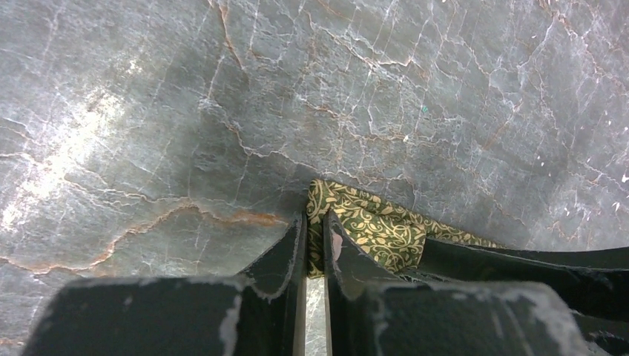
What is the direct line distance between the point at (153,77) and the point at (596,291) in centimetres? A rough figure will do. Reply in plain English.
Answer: The Euclidean distance from the point at (153,77) to the point at (596,291) measures 20 centimeters.
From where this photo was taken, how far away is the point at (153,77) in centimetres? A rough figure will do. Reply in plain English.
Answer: From where the picture was taken, the point at (153,77) is about 12 centimeters away.
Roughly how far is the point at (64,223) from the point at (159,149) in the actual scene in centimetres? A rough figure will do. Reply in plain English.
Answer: Straight-line distance, the point at (64,223) to the point at (159,149): 4 centimeters.
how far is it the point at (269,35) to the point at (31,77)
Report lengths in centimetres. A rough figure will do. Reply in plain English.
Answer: A straight line from the point at (269,35) to the point at (31,77) would be 8 centimeters long.
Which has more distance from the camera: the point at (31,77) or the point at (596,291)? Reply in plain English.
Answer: Measured from the camera, the farther of the point at (596,291) and the point at (31,77) is the point at (596,291).
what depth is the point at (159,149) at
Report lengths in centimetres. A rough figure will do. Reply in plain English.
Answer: Looking through the camera, the point at (159,149) is about 12 centimeters away.
